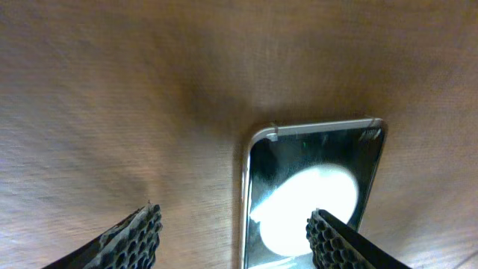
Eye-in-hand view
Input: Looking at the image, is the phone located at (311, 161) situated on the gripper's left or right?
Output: Right.
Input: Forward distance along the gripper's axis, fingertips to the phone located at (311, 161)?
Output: 0.9 inches.
